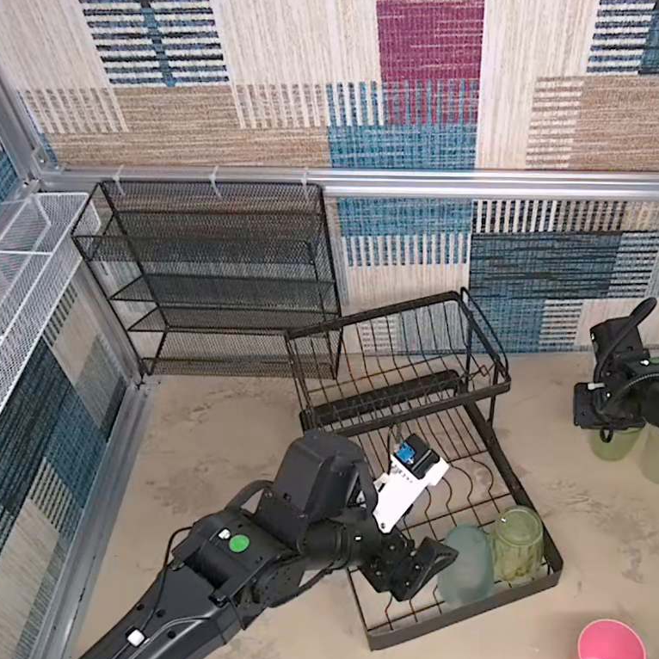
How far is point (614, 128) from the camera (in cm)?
93.5
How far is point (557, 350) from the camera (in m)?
1.28
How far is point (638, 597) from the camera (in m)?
0.94
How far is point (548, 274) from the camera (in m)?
1.15
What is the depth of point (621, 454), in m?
1.09
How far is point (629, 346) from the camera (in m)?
0.85
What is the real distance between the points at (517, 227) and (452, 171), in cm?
14.9
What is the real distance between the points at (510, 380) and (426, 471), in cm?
28.1
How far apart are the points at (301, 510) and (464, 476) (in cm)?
53.2
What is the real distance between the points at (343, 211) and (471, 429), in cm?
40.9
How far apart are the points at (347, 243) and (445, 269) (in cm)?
17.4
